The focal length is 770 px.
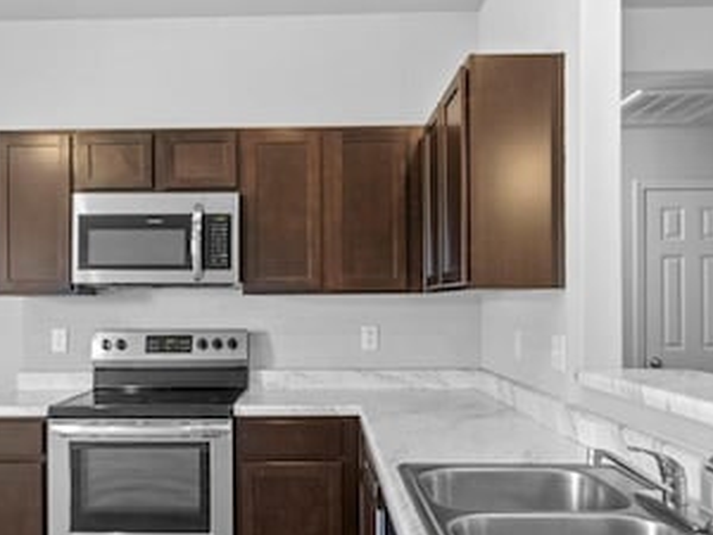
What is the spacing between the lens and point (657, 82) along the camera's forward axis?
3874 mm

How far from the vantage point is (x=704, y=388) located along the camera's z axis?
1.70 m

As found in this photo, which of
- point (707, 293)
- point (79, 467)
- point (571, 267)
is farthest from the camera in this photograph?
point (707, 293)

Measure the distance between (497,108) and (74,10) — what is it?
7.28 feet

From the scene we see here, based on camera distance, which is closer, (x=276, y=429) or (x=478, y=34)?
(x=276, y=429)

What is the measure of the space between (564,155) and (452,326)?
1.49 metres

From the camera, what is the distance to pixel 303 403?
3198 mm

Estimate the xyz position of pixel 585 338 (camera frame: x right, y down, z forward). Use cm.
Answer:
(66, 21, 230)

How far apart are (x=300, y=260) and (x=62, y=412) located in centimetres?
121

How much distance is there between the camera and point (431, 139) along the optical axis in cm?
320

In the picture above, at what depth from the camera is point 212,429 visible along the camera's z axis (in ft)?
9.94

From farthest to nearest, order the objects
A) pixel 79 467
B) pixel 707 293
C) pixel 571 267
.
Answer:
pixel 707 293
pixel 79 467
pixel 571 267

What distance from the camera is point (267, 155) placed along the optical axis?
344 cm

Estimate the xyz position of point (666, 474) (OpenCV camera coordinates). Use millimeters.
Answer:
(609, 413, 1569)

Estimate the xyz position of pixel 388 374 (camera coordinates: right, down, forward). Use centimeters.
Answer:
(14, 52, 371)

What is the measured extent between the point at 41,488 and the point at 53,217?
118 centimetres

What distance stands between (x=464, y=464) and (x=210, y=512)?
147 cm

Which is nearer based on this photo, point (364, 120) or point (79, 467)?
point (79, 467)

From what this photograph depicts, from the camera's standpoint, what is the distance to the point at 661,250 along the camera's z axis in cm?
515

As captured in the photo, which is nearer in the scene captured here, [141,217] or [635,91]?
[141,217]

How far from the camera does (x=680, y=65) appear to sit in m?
3.77

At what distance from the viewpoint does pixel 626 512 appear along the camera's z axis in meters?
1.51

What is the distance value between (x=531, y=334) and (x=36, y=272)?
7.01ft
